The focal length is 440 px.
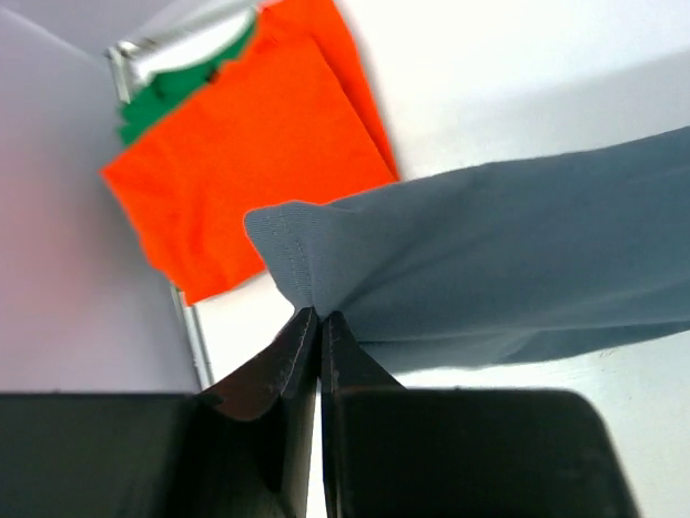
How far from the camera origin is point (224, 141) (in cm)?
40.0

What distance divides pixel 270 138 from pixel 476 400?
382 millimetres

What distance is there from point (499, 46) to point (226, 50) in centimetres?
26.9

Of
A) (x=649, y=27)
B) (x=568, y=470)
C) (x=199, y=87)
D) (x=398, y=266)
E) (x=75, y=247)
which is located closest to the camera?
(x=568, y=470)

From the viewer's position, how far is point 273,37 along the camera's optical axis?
397mm

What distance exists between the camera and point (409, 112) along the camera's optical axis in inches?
16.37

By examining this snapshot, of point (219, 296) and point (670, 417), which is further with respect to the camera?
point (219, 296)

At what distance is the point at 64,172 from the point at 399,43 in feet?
1.192

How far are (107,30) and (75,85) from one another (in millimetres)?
73

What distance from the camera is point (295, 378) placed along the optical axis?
8.5 cm

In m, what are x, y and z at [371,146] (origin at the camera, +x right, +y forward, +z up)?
(0.022, 0.374, 0.096)

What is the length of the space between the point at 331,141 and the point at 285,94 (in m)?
0.057

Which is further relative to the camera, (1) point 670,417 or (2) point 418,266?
(1) point 670,417

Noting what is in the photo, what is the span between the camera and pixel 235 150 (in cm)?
39.8

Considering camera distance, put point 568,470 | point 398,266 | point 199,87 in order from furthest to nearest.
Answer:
point 199,87 > point 398,266 > point 568,470

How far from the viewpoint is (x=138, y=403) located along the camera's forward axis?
0.108 feet

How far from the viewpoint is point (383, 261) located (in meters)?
0.155

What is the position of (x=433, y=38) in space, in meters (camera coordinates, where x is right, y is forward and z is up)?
(0.083, 0.409, 0.207)

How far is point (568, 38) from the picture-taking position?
38.0 centimetres

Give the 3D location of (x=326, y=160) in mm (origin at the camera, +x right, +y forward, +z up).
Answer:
(-16, 378, 86)

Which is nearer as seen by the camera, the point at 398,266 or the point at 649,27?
the point at 398,266

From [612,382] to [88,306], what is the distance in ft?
1.646

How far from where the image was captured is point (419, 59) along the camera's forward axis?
1.353ft
